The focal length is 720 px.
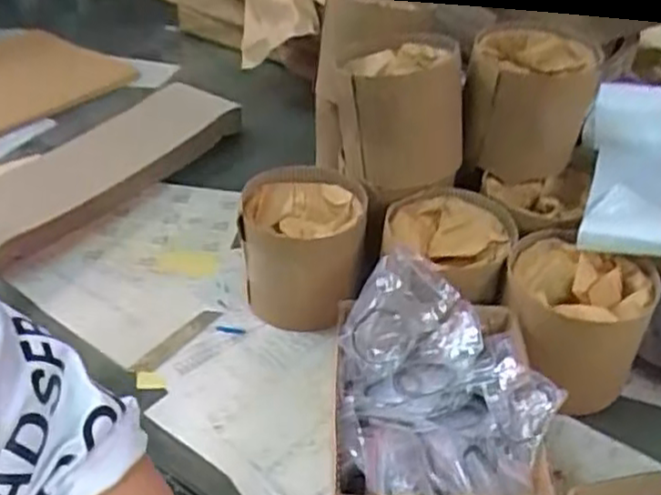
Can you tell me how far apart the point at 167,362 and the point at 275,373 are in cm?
9.9

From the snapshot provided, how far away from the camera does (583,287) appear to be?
0.61 m

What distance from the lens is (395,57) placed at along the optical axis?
713mm

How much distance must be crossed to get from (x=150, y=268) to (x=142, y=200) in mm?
120

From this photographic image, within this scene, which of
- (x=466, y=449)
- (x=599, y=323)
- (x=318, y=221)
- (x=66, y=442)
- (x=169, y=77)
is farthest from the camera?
(x=169, y=77)

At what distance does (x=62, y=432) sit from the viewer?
24.5 centimetres

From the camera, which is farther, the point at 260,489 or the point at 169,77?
the point at 169,77

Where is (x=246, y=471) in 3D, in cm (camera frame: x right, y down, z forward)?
(-6.7, 17.9, 56.7)

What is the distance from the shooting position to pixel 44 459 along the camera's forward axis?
242 mm

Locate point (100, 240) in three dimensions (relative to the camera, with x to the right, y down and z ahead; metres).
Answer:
(-0.252, -0.008, 0.782)

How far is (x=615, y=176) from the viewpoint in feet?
2.29

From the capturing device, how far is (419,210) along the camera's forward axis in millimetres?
696

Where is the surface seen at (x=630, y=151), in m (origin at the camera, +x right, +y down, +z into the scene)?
(0.290, -0.092, 0.717)

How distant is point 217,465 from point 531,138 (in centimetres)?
41.1

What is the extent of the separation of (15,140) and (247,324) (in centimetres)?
51.6

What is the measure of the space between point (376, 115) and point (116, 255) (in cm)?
31.4

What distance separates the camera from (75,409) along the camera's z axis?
25.2 centimetres

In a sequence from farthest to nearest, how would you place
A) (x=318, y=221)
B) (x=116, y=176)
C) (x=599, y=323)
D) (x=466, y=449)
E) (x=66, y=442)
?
(x=116, y=176), (x=318, y=221), (x=599, y=323), (x=466, y=449), (x=66, y=442)

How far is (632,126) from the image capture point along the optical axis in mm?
735

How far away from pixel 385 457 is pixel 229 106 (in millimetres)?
586

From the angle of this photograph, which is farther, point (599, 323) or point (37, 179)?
point (37, 179)

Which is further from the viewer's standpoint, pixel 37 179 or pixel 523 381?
pixel 37 179

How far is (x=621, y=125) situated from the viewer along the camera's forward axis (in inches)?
29.18
